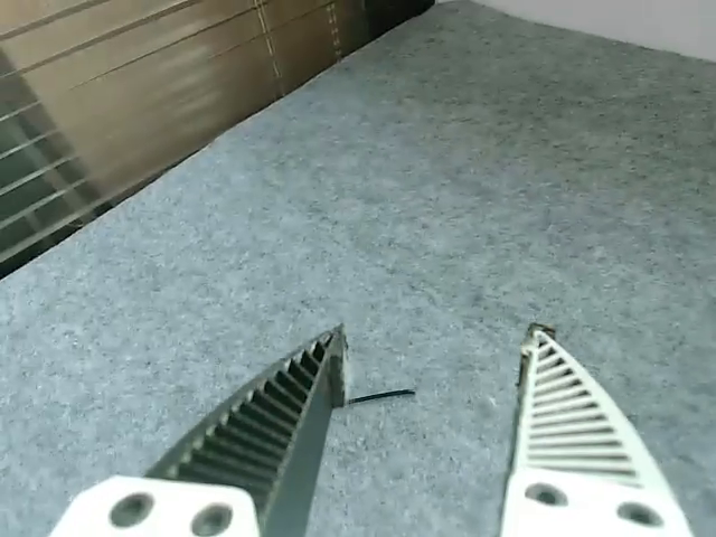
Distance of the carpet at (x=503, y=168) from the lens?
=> From where the picture was taken, the carpet at (x=503, y=168) is about 33.8 cm away.
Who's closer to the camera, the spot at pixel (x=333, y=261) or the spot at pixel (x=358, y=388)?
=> The nearer to the camera, of the spot at pixel (x=333, y=261) and the spot at pixel (x=358, y=388), is the spot at pixel (x=358, y=388).
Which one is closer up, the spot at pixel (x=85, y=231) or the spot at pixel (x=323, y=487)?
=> Checking the spot at pixel (x=85, y=231) against the spot at pixel (x=323, y=487), the one with less depth is the spot at pixel (x=323, y=487).
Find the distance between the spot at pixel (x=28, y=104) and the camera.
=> The spot at pixel (x=28, y=104) appears at a camera distance of 38.1 cm.
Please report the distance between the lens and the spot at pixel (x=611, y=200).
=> The distance between the camera and the spot at pixel (x=611, y=200) comes out to 30.2 cm.
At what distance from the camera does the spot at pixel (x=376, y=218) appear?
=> The camera depth at the spot at pixel (x=376, y=218) is 32.9 cm.
